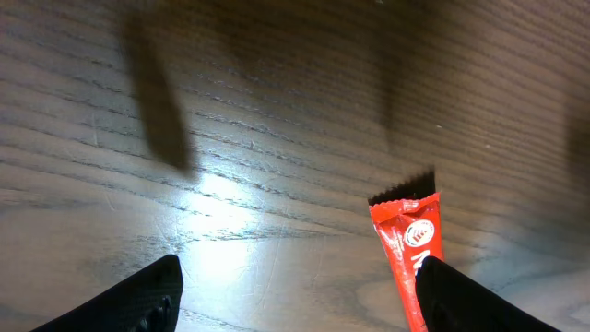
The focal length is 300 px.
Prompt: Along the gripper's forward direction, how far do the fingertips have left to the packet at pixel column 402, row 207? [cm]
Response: 4.6cm more.

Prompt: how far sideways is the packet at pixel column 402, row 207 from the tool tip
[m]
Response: Probably 0.049m to the right.

